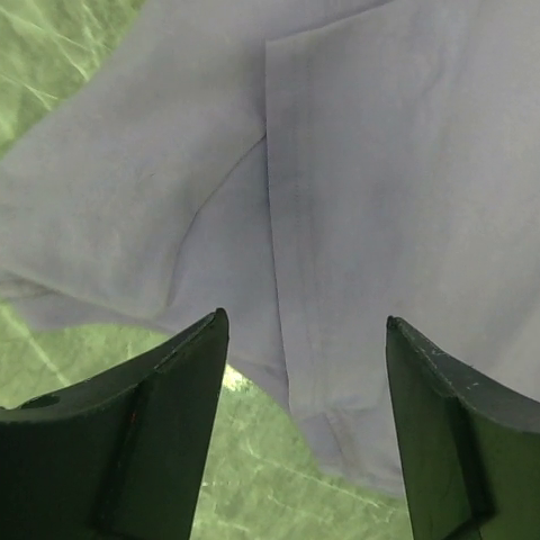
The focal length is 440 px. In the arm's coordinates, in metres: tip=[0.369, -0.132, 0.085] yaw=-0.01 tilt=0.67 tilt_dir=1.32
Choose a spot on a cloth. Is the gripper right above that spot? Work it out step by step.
Cloth: at (471, 174)
Spot straight below the gripper: (285, 274)
Error right in the image ≈ 0.096 m
Error up in the image ≈ 0.050 m
Image right, in the arm's axes = (cos(yaw), sin(yaw)) = (cos(-0.01), sin(-0.01)) = (1.000, -0.010)
Image up, in the arm's axes = (-sin(yaw), cos(yaw)) = (0.010, 1.000)
Move = error right × image right + error up × image up = 0.096 × (1.000, -0.010) + 0.050 × (0.010, 1.000) = (0.097, 0.049) m
Goal = tip + move = (0.369, -0.132) + (0.097, 0.049) = (0.466, -0.083) m
Length of the move = √(0.097² + 0.049²) = 0.109 m
Lined up (within 0.02 m)? 0.109 ≥ 0.02, so no
